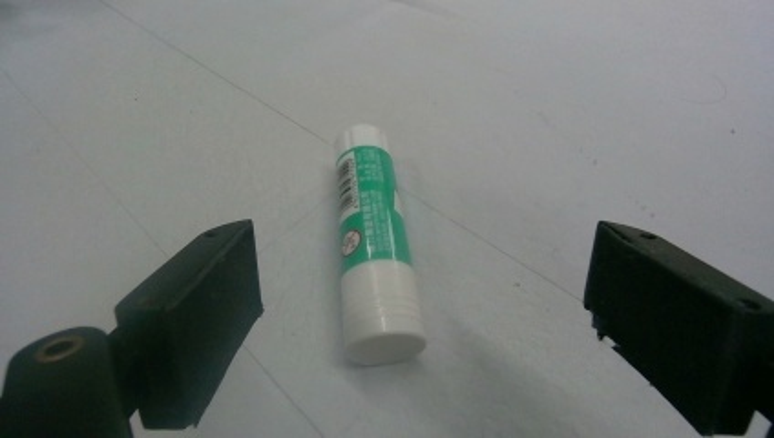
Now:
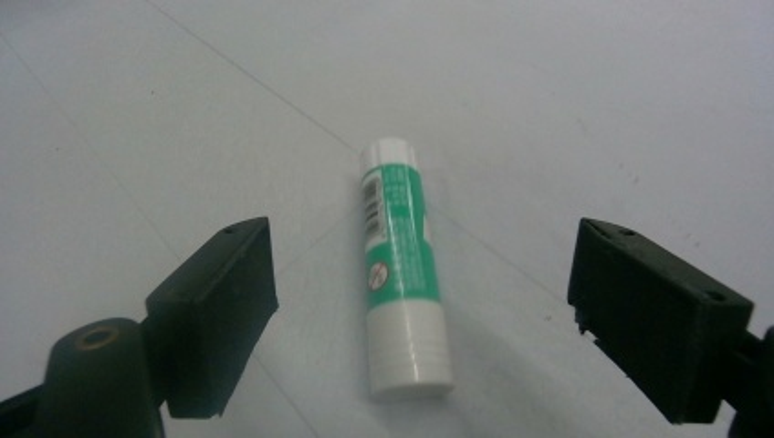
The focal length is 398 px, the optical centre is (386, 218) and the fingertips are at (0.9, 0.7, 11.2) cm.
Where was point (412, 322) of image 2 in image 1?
[381, 279]
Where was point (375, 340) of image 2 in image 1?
[346, 299]
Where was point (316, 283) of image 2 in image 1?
[293, 262]
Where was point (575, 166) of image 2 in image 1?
[538, 152]
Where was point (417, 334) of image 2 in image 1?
[385, 290]
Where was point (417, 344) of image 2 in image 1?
[385, 298]
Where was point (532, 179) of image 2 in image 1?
[498, 164]
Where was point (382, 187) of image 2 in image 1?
[355, 165]
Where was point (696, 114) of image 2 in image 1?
[648, 106]
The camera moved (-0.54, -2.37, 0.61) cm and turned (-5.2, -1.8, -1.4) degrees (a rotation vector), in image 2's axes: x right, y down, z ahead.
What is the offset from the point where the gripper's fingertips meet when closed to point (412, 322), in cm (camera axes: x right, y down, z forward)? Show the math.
Match in image 1: (381, 279)
Lens distortion: small
Corrected for the turn = (381, 279) rotated by (5.2, 1.8, 1.4) degrees = (392, 242)
Disparity in y = 242 − 322 = -80 px
Pixels from centre = 242 − 218 = 24 px
Depth = (focal length × move down − pixels from centre × move ahead) / disparity = (398 × (-2.37) − 24 × 0.61) / (-80) = (-943.26 − 14.64) / (-80) = -957.9 / (-80) = 12.0 cm
Right of the camera = (x − centre x) × depth / focal length = (412 − 386) × 12.0 / 398 = 0.8 cm
Down from the camera = (y − centre y) × depth / focal length = (322 − 218) × 12.0 / 398 = 3.1 cm
Offset = (right, down, depth) − fingertips = (0.8, 3.1, 12.0) − (0.9, 0.7, 11.2) = (-0.1, 2.4, 0.8) cm
If I closed now, would that point be between the fingertips? no
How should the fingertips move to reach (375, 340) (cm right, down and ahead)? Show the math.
Match in image 1: (346, 299)
Lens distortion: small
Corrected for the turn = (346, 299) rotated by (5.2, 1.8, 1.4) degrees = (358, 261)
Disparity in y = 261 − 340 = -79 px
Pixels from centre = 261 − 218 = 43 px
Depth = (focal length × move down − pixels from centre × move ahead) / disparity = (398 × (-2.37) − 43 × 0.61) / (-79) = (-943.26 − 26.23) / (-79) = -969.49 / (-79) = 12.3 cm
Right of the camera = (x − centre x) × depth / focal length = (375 − 386) × 12.3 / 398 = -0.3 cm
Down from the camera = (y − centre y) × depth / focal length = (340 − 218) × 12.3 / 398 = 3.8 cm
Offset = (right, down, depth) − fingertips = (-0.3, 3.8, 12.3) − (0.9, 0.7, 11.2) = (-1.2, 3.1, 1.1) cm
If I closed now, would that point be between the fingertips? no
